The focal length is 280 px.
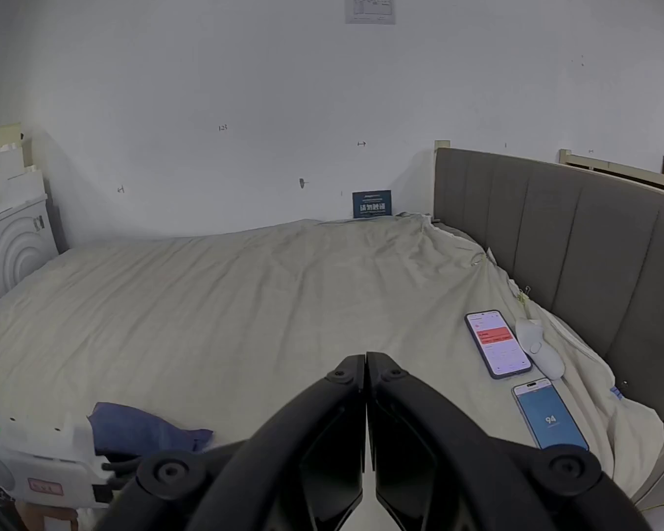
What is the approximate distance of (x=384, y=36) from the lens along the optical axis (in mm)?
903

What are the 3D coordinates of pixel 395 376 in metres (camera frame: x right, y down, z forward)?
(0.020, 0.037, 0.085)

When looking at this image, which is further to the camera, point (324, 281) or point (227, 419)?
point (324, 281)

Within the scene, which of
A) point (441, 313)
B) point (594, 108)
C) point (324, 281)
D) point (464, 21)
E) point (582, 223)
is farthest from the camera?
point (594, 108)

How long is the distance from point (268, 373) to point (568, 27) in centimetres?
208.7

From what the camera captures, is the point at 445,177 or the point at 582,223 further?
the point at 445,177

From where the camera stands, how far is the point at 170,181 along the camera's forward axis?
3.818ft

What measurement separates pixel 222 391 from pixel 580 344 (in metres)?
0.602

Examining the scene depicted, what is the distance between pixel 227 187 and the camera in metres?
1.188

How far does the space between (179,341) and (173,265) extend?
17.79 inches

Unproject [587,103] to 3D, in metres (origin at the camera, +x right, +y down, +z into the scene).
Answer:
(1.482, -0.928, 0.946)

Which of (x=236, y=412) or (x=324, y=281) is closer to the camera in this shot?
(x=236, y=412)

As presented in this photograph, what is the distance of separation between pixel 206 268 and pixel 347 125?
0.802 meters

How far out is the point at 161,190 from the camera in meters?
1.179

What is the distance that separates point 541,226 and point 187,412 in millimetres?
735

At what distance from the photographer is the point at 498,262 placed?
63.5 centimetres

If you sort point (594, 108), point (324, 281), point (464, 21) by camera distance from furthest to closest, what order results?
1. point (594, 108)
2. point (464, 21)
3. point (324, 281)

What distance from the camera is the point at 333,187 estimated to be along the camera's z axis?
120.5 cm

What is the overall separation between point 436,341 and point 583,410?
28.4 centimetres

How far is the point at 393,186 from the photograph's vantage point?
120.4cm

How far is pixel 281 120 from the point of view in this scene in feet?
3.518

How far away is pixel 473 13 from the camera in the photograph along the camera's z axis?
0.815 meters

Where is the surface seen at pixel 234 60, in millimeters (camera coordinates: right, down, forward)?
(-456, -858, 945)
